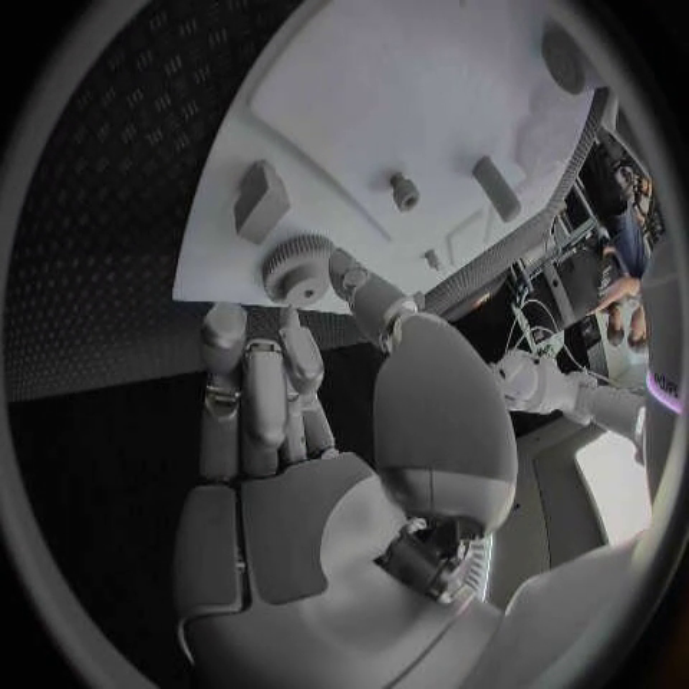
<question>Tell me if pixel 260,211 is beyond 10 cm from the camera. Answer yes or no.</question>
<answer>No</answer>
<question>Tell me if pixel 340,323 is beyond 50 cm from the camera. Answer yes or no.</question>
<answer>No</answer>
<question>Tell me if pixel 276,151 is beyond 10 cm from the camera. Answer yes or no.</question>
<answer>No</answer>
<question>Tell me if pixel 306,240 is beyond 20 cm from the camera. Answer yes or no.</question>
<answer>No</answer>
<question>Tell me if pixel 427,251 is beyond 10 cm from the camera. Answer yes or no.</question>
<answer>Yes</answer>
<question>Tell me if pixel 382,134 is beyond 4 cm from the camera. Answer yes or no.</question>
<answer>Yes</answer>
